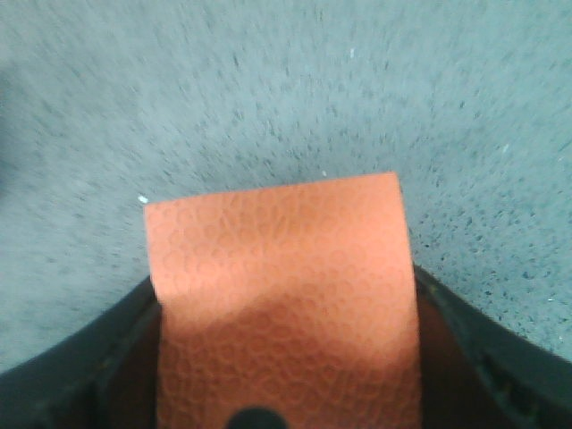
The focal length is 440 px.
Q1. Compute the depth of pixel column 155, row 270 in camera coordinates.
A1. 10cm

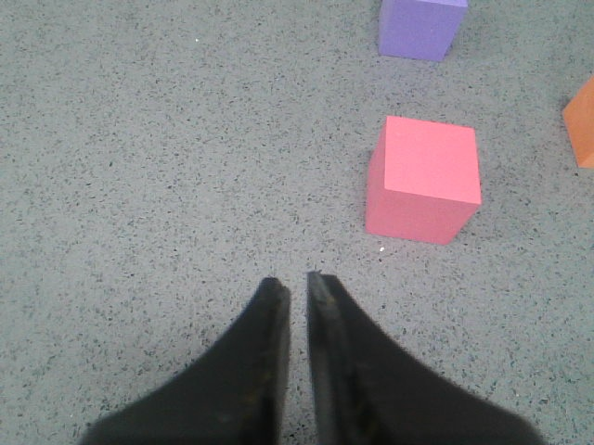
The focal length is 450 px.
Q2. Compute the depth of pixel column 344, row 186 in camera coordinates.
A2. 35cm

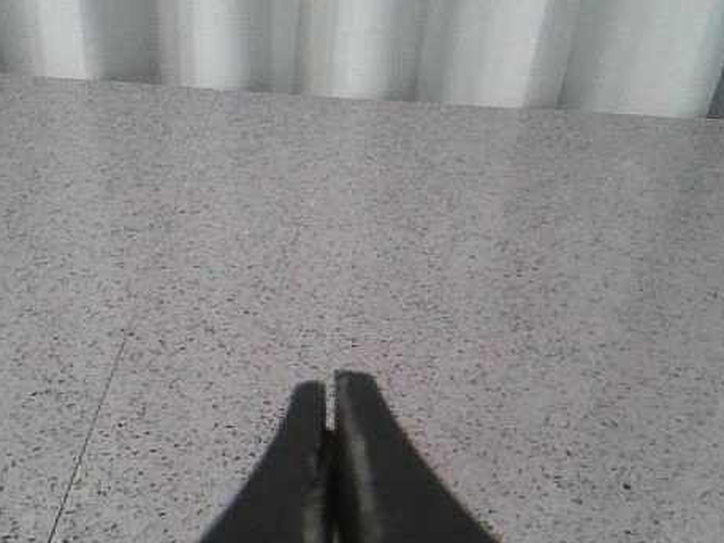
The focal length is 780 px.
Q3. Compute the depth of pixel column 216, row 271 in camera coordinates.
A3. 46cm

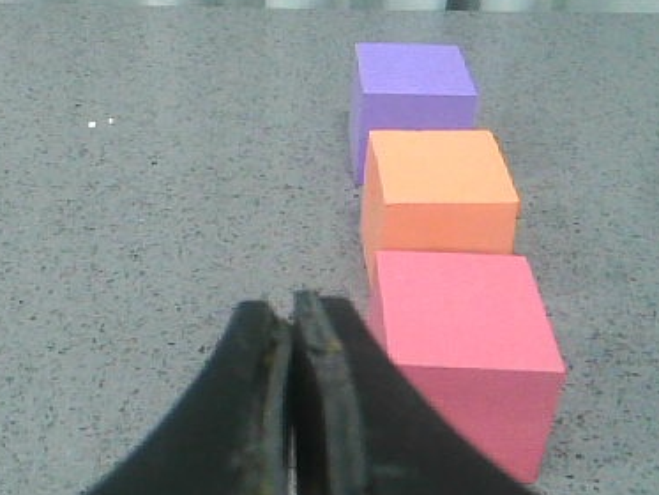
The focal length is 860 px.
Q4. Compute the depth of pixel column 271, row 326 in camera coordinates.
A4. 11cm

